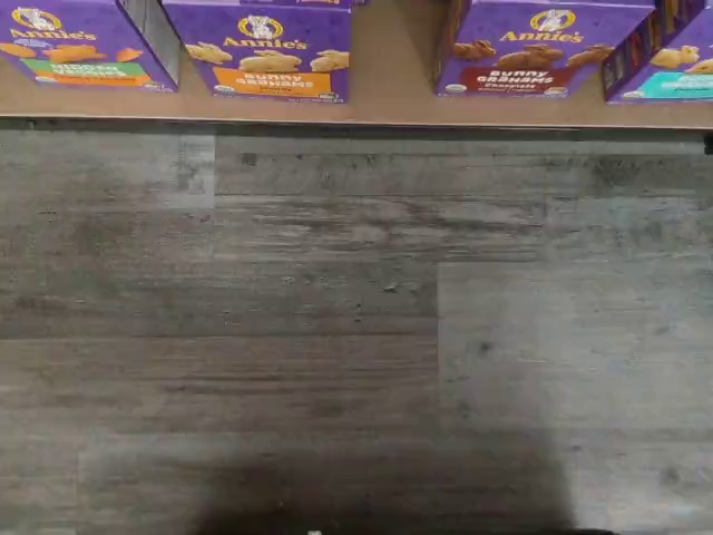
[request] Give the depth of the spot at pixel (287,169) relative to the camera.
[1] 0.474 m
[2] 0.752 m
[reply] 2
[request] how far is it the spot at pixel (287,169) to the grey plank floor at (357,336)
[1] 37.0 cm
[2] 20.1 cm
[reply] 2
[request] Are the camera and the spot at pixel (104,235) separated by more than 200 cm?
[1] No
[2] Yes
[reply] 1
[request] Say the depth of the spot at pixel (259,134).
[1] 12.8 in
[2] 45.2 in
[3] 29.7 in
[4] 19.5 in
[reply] 3
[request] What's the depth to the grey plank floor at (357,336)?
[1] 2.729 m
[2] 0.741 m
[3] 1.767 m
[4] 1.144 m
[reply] 2
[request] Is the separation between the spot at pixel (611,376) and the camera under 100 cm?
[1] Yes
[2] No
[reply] 1
